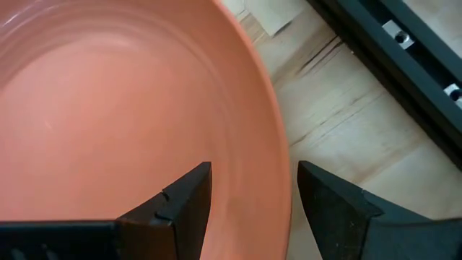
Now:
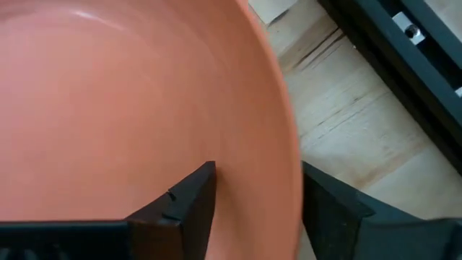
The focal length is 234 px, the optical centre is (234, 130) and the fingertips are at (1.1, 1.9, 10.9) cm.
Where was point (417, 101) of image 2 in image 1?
[412, 100]
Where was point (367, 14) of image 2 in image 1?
[359, 23]
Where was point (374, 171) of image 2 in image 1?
[374, 166]
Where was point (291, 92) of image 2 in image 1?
[292, 97]
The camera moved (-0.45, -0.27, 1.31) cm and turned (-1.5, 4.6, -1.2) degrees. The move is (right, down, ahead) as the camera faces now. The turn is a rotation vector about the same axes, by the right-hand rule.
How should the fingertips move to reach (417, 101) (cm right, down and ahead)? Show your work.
Same point in image 1: (412, 100)
Lens distortion: small
With the camera's turn undone = (412, 100) rotated by (1.5, -4.6, 1.2) degrees = (385, 99)
Parallax in x = 385 − 417 = -32 px
Pixels from centre = 385 − 234 = 151 px
Depth = (focal length × move right − pixels from centre × move ahead) ÷ parallax = (234 × (-0.45) − 151 × 1.31) ÷ (-32) = (-105.3 − 197.81) ÷ (-32) = -303.11 ÷ (-32) = 9.5 cm
Right of the camera = (x − centre x) × depth ÷ focal length = (417 − 234) × 9.5 ÷ 234 = 7.4 cm
Down from the camera = (y − centre y) × depth ÷ focal length = (101 − 130) × 9.5 ÷ 234 = -1.2 cm
From the fingertips = (right, down, depth) − fingertips = (7.4, -1.2, 9.5) − (1.1, 1.9, 10.9) = (6.3, -3.1, -1.4) cm
Would closing now pinch that exact spot? no
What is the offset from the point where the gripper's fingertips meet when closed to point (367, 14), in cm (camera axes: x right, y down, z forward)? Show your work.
Same point in image 1: (359, 23)
Lens distortion: small
With the camera's turn undone = (359, 23) rotated by (1.5, -4.6, 1.2) degrees = (339, 22)
Parallax in x = 339 − 367 = -28 px
Pixels from centre = 339 − 234 = 105 px
Depth = (focal length × move right − pixels from centre × move ahead) ÷ parallax = (234 × (-0.45) − 105 × 1.31) ÷ (-28) = (-105.3 − 137.55) ÷ (-28) = -242.85 ÷ (-28) = 8.7 cm
Right of the camera = (x − centre x) × depth ÷ focal length = (367 − 234) × 8.7 ÷ 234 = 4.9 cm
Down from the camera = (y − centre y) × depth ÷ focal length = (14 − 130) × 8.7 ÷ 234 = -4.3 cm
From the fingertips = (right, down, depth) − fingertips = (4.9, -4.3, 8.7) − (1.1, 1.9, 10.9) = (3.8, -6.2, -2.2) cm
Would closing now pinch that exact spot? no
